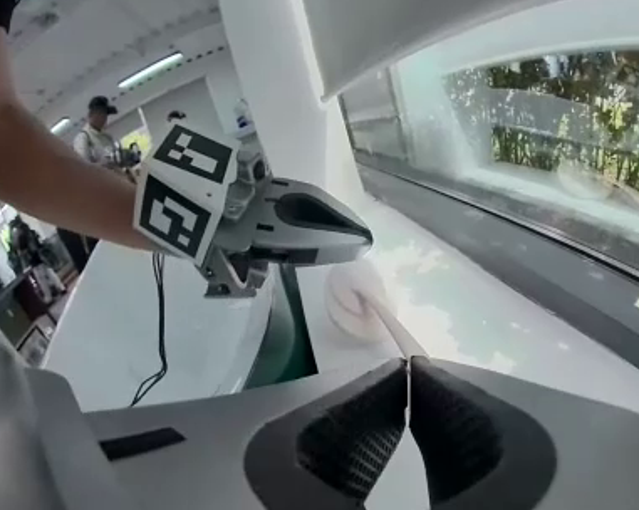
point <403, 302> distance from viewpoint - 354 mm
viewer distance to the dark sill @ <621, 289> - 142 mm
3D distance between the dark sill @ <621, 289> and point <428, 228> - 351 mm
